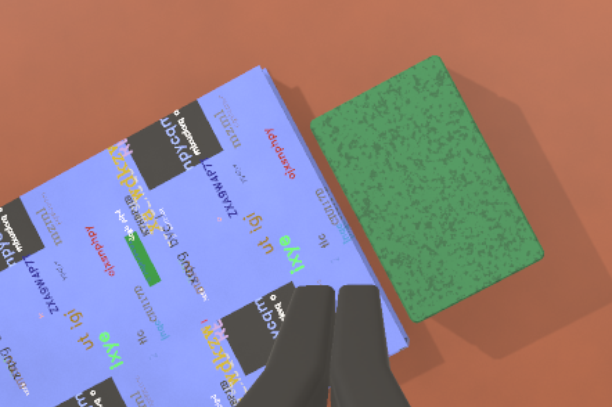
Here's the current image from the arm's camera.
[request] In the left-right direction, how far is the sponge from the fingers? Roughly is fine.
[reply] Right: 29mm.
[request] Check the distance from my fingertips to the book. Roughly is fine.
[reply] 227mm.
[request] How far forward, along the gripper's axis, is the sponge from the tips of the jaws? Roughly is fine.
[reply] 163mm.
